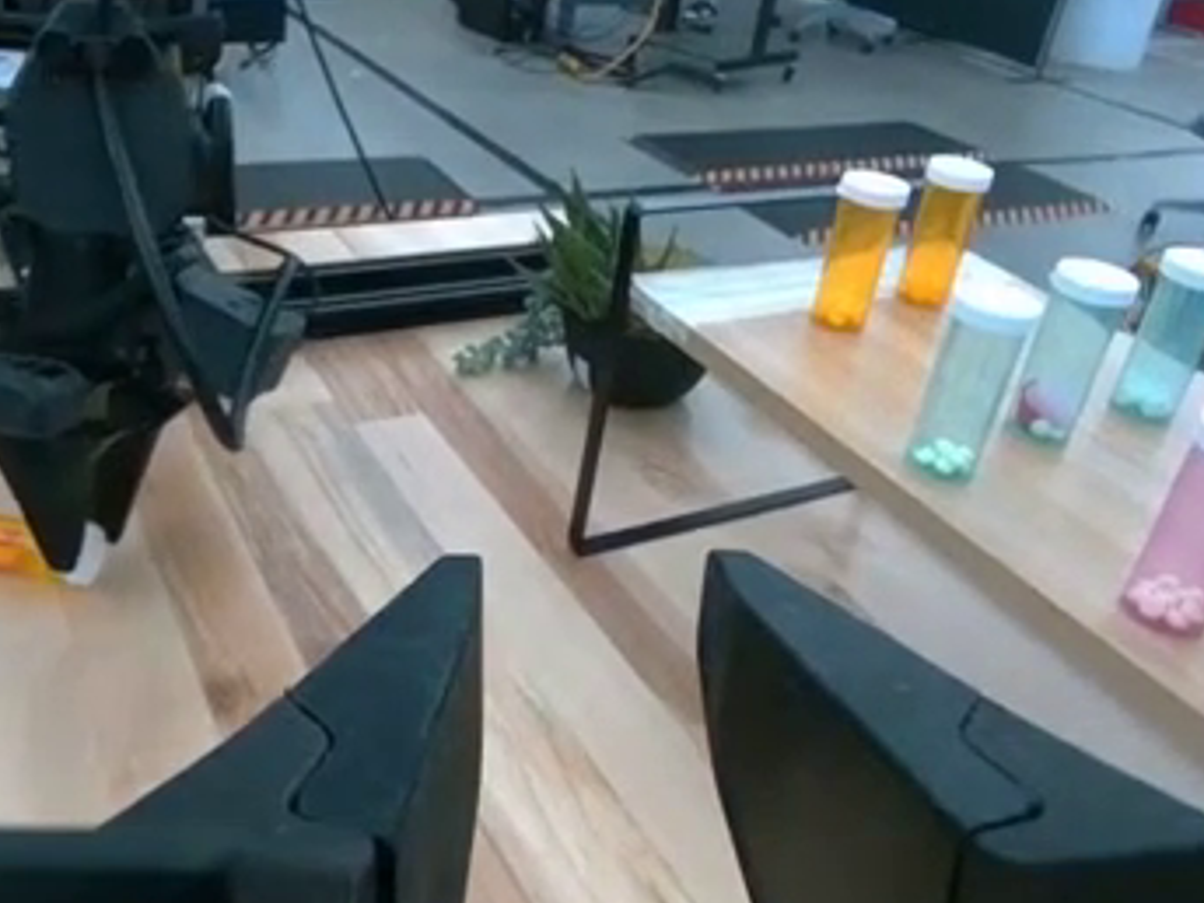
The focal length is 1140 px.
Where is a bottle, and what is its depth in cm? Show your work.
Location: (873, 194)
Opposite edges: (829, 323), (879, 173)
Apparent size = sqrt((879 - 829)^2 + (323 - 173)^2) = 158 px
Real size ≈ 6.3 cm
Depth = focal length * real size / apparent size = 1140 * 6.3 / 158 = 45.5 cm
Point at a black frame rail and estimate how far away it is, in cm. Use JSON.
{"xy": [740, 509], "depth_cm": 61.9}
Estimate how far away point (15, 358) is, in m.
0.418
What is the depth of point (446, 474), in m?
0.618
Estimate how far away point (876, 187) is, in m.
0.453
